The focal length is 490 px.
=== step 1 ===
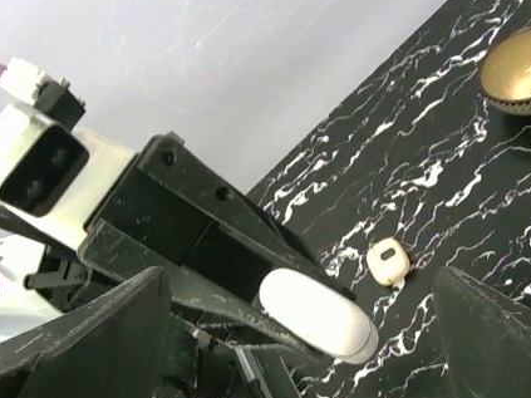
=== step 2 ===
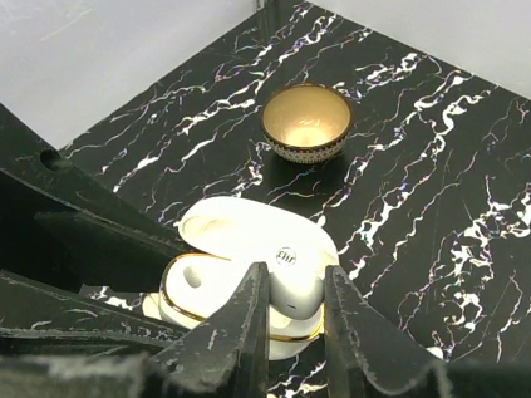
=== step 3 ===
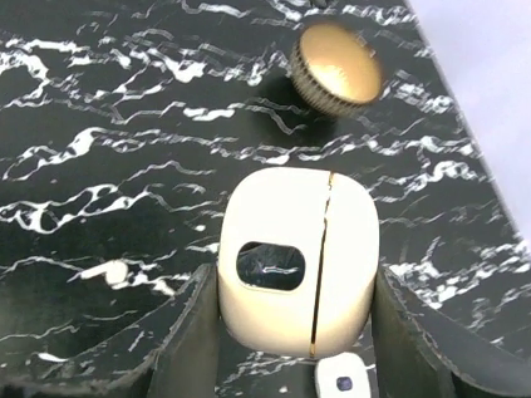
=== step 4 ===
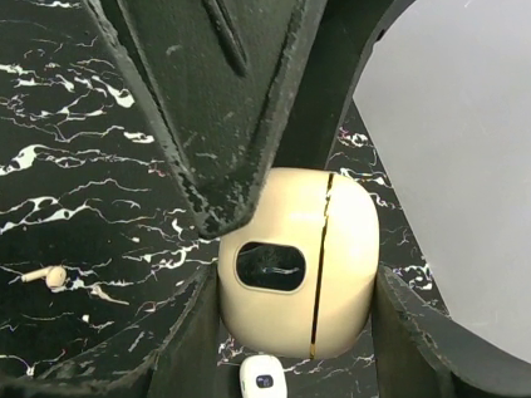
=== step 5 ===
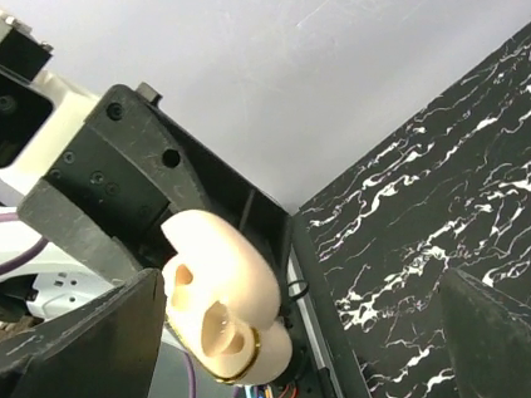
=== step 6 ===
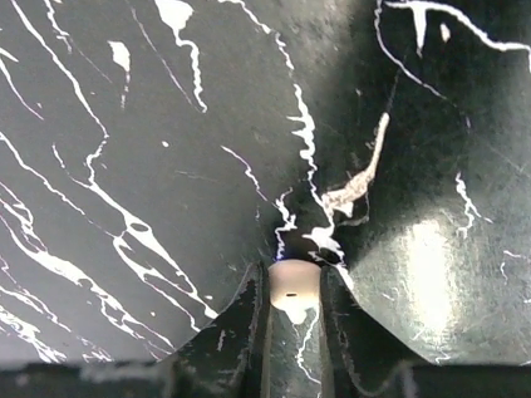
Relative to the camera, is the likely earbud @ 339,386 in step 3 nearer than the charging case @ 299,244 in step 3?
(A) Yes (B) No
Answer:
(B) No
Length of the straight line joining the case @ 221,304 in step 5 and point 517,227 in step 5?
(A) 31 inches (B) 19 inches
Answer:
(B) 19 inches
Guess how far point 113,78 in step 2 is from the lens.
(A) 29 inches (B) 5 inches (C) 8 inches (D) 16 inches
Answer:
(A) 29 inches
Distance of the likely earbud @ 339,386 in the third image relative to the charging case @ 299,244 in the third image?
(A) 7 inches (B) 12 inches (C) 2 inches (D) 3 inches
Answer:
(B) 12 inches
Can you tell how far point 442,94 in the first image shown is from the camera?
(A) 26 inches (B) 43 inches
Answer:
(A) 26 inches
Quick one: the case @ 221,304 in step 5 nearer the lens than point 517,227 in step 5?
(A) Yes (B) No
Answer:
(A) Yes
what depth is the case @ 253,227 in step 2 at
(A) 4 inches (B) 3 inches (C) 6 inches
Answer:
(C) 6 inches
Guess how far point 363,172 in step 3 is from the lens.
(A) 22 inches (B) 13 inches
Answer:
(A) 22 inches
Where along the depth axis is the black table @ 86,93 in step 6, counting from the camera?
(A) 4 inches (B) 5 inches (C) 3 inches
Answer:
(B) 5 inches
